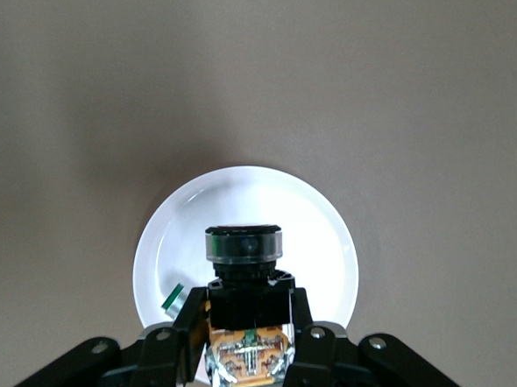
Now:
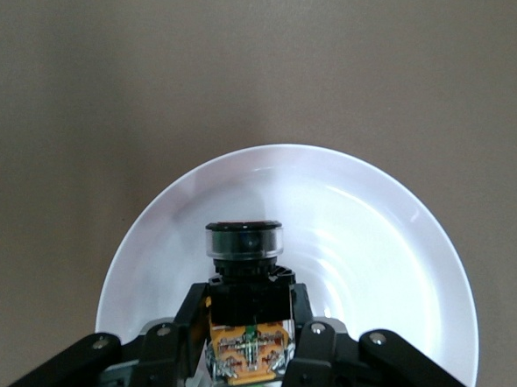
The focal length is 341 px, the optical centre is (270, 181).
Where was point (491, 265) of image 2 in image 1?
[372, 225]
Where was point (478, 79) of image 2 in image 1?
[365, 102]
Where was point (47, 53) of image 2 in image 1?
[65, 109]
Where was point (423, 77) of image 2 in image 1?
[327, 104]
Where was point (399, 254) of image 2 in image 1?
[312, 224]
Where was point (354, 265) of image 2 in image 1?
[284, 234]
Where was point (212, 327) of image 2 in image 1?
moved
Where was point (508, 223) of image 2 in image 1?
[383, 198]
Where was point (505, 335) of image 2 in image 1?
[380, 266]
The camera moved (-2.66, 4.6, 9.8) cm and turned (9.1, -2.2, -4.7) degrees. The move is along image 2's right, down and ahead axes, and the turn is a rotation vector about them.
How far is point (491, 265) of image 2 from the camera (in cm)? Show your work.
In image 1: (372, 225)
Lens distortion: small
Without the rotation = (372, 225) rotated by (-9.1, 2.2, 4.7) degrees = (384, 292)
Shift in x = 384 − 491 = -107 px
Pixels from centre = 384 − 270 = 114 px
Depth = (focal length × move right − pixels from centre × move ahead) ÷ shift = (341 × (-2.66) − 114 × 9.8) ÷ (-107) = (-907.06 − 1117.2) ÷ (-107) = -2024.26 ÷ (-107) = 18.9 cm
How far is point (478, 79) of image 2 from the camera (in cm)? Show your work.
In image 1: (365, 102)
Lens distortion: small
Without the rotation = (365, 102) rotated by (-9.1, 2.2, 4.7) degrees = (381, 165)
Shift in x = 381 − 478 = -97 px
Pixels from centre = 381 − 270 = 111 px
Depth = (focal length × move right − pixels from centre × move ahead) ÷ shift = (341 × (-2.66) − 111 × 9.8) ÷ (-97) = (-907.06 − 1087.8) ÷ (-97) = -1994.86 ÷ (-97) = 20.6 cm
